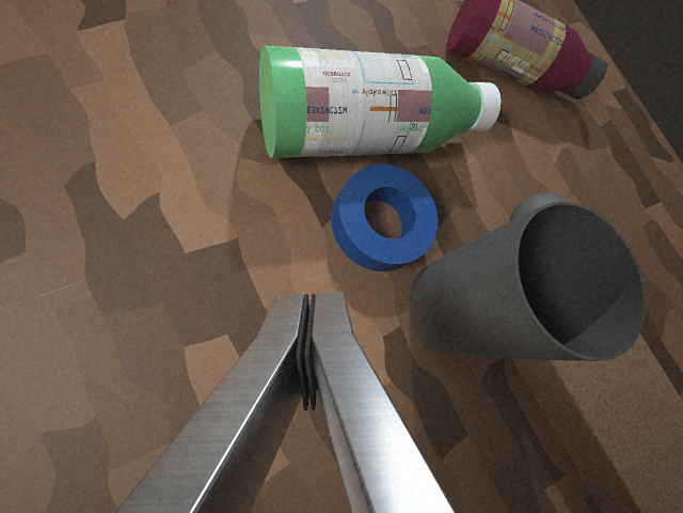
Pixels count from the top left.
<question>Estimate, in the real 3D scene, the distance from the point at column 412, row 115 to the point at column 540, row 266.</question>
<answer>10.5 cm.</answer>
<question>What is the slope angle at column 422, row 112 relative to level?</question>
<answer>43°.</answer>
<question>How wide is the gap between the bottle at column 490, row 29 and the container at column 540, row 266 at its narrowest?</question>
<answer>15.3 cm.</answer>
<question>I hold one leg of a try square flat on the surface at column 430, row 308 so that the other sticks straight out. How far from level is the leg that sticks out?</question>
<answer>2°.</answer>
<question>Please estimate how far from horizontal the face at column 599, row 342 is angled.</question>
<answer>90°.</answer>
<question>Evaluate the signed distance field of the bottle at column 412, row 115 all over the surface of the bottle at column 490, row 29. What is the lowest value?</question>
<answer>4.2 cm.</answer>
